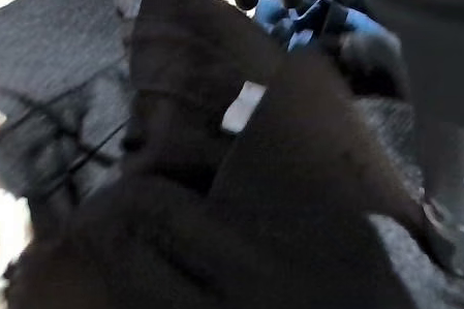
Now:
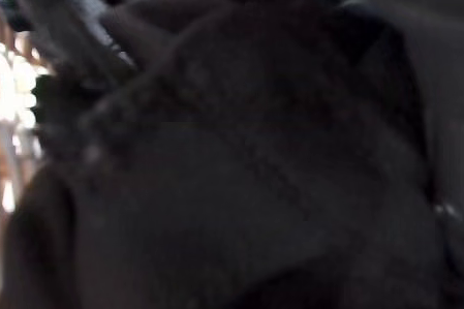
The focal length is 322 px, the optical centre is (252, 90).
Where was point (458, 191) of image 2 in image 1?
on the gripper
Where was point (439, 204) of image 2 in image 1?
on the gripper
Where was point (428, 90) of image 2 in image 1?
on the gripper
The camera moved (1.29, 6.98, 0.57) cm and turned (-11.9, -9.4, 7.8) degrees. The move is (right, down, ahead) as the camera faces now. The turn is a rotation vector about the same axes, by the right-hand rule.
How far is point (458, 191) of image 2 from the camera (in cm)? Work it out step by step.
Same point in image 1: it moves with the camera, so can't triangulate
Estimated depth ≈ 7.5 cm
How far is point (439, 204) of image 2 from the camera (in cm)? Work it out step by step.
Same point in image 1: it moves with the camera, so can't triangulate
Estimated depth ≈ 8.0 cm
